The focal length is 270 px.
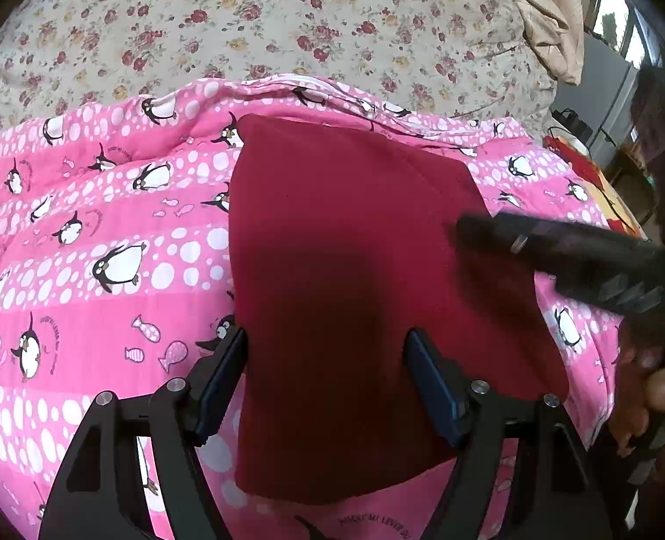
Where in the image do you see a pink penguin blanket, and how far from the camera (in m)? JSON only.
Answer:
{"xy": [111, 252], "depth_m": 0.168}

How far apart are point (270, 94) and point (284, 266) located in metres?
0.27

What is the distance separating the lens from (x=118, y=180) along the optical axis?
236 mm

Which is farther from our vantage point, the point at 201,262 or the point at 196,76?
the point at 196,76

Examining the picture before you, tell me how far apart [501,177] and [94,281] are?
0.54 metres

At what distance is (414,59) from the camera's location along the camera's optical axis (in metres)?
0.34

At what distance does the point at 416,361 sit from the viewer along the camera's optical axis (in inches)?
3.85

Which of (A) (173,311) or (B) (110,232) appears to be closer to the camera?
(A) (173,311)

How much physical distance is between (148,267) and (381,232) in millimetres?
164

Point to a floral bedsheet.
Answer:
(286, 29)

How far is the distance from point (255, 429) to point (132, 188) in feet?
0.94

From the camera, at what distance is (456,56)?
1.192 ft

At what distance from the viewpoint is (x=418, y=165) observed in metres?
0.18

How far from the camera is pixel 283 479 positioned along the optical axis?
3.33 inches

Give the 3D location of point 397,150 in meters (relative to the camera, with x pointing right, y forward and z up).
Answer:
(0.051, 0.190, 0.092)

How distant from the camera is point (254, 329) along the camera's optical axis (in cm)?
11.1

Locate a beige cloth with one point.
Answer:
[553,25]

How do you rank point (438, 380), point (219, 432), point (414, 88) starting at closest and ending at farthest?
point (438, 380) < point (219, 432) < point (414, 88)

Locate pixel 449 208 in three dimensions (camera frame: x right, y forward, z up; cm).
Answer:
(7.7, 16.2, 4.0)

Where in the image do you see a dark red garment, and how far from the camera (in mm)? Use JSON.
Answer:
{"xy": [356, 252], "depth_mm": 132}

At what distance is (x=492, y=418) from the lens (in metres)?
0.06
